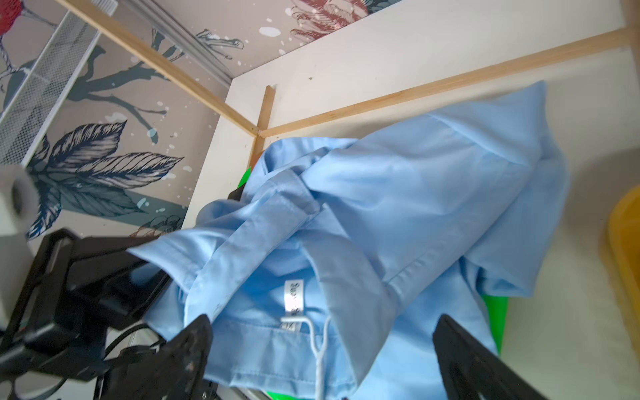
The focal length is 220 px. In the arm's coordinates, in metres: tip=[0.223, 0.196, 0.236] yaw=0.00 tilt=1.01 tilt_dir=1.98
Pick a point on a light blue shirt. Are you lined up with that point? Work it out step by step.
Light blue shirt: at (410, 218)
Spot straight below the gripper: (397, 317)
Error right in the picture ~ 0.026 m
Error up in the picture ~ 0.067 m
Picture right, in the arm's axes = (cos(yaw), sin(yaw)) = (cos(0.00), sin(0.00)) = (1.000, 0.000)
Picture up, in the arm's axes = (-sin(yaw), cos(yaw)) = (0.000, 1.000)
Move = error right * picture right + error up * picture up = 0.026 * (1.000, 0.000) + 0.067 * (0.000, 1.000) = (0.026, 0.067) m
New position = tip + move = (0.223, 0.196) + (0.026, 0.067) = (0.249, 0.263) m
Distance to move = sqrt(0.026**2 + 0.067**2) = 0.072 m
Lined up (within 0.02 m)? 0.072 >= 0.02, so no
